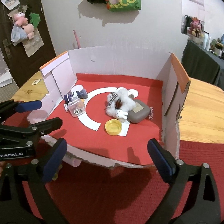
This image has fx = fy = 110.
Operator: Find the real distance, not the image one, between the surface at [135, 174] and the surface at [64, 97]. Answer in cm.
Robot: 22.2 cm.
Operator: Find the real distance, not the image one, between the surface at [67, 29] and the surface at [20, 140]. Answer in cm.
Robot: 155.5 cm.
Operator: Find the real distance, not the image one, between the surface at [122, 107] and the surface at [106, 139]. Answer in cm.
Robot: 6.5 cm.
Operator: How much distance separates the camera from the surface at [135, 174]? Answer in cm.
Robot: 14.4 cm.
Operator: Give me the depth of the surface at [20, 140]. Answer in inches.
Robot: 3.1 in.
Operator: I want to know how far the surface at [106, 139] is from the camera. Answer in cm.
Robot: 18.3 cm.
